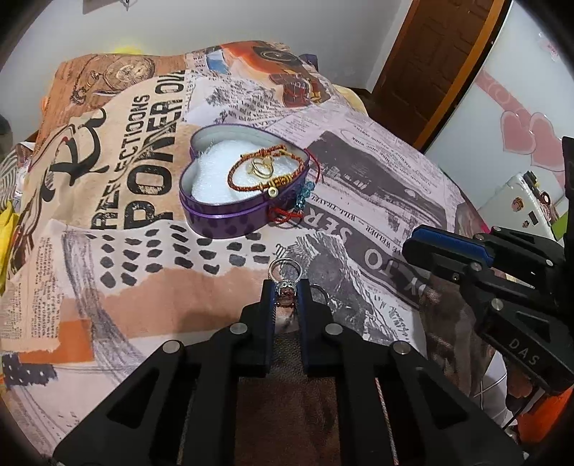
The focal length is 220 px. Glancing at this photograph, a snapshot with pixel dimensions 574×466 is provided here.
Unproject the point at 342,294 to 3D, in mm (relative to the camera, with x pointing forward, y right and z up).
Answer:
(138, 36, -42)

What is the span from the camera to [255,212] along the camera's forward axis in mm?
139

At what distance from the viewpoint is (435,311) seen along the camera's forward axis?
0.13 metres

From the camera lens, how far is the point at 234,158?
0.17m

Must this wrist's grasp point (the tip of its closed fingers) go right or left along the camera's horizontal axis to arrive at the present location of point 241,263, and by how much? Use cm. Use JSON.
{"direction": "left", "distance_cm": 3.0}

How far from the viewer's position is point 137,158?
6.00 inches

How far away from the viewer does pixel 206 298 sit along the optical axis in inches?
4.45

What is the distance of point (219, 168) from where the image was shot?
161mm

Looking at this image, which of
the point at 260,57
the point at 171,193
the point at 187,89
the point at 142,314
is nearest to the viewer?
the point at 142,314

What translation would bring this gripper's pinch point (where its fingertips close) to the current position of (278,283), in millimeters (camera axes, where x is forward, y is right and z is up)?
(4, -5, 2)

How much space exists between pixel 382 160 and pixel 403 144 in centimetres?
9.2

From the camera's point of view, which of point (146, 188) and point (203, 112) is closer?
point (146, 188)

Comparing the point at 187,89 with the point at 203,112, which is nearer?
the point at 203,112

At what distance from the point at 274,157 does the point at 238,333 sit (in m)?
0.14

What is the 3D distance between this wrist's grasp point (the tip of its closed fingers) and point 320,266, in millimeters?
30

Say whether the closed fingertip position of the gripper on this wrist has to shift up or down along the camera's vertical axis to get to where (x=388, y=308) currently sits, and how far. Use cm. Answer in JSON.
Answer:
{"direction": "down", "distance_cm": 1.8}

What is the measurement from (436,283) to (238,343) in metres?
0.16

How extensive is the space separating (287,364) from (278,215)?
0.342 feet

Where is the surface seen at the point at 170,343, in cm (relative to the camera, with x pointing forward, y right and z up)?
(6.5, -4.3, -4.2)

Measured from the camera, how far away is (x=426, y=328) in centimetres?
12.4

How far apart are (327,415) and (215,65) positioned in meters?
0.70

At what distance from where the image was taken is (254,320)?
0.281ft

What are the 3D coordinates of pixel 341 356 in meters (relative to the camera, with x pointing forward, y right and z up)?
(0.065, 0.018, -0.043)

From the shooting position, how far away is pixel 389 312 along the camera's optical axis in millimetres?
132

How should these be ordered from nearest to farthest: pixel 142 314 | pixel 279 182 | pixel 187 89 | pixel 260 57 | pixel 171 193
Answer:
pixel 142 314 → pixel 279 182 → pixel 171 193 → pixel 187 89 → pixel 260 57

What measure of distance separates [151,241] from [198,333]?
0.231 feet

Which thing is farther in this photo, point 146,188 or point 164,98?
point 164,98
